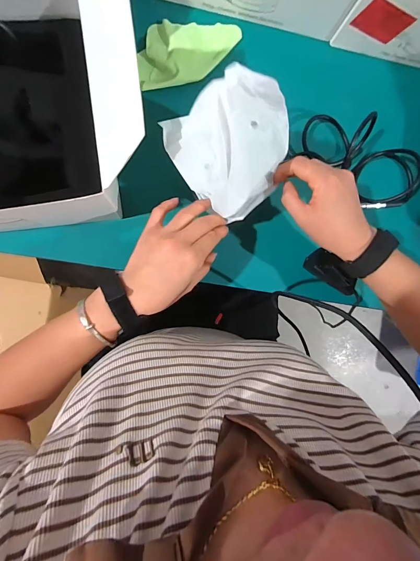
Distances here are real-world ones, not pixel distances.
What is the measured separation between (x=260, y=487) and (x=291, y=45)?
0.574 m

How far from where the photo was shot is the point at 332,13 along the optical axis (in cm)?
42.8

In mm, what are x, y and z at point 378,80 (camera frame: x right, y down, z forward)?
(266, -314, 480)

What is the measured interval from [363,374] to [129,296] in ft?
4.152

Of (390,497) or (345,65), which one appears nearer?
(390,497)

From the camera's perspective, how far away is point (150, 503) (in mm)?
180

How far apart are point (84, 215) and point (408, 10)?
0.491m

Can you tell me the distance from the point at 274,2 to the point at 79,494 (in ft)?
1.913

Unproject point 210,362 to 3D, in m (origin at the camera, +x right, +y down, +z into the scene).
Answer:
(0.001, 0.079, 0.294)

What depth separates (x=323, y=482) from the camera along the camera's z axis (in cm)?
19.6

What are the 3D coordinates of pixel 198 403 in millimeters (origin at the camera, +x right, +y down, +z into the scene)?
(-9, 102, 254)

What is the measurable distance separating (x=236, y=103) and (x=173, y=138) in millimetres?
73

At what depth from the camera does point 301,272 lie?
451mm

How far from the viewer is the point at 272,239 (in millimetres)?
454

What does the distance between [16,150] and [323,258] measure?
403mm

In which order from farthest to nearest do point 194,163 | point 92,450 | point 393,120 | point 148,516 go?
1. point 393,120
2. point 194,163
3. point 92,450
4. point 148,516

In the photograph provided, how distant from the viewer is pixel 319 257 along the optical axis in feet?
1.263

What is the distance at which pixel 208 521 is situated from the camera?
0.163 metres

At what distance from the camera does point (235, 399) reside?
255 millimetres

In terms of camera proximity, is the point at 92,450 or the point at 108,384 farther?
the point at 108,384

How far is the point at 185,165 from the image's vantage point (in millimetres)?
302

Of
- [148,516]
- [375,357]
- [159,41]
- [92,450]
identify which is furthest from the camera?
[375,357]

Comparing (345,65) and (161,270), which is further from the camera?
(345,65)
